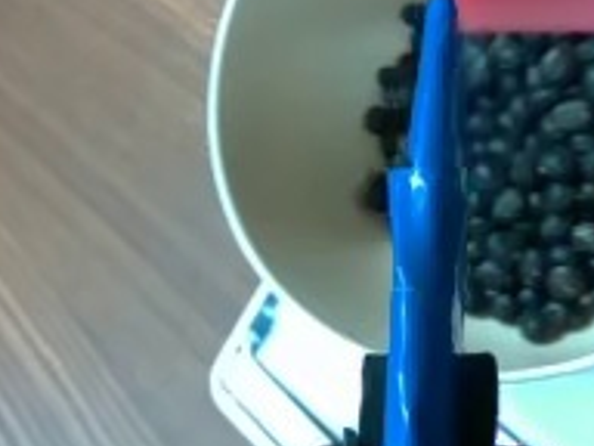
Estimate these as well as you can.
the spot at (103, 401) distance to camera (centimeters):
41.0
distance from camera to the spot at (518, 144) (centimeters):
27.1
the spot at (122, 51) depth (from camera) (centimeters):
45.9
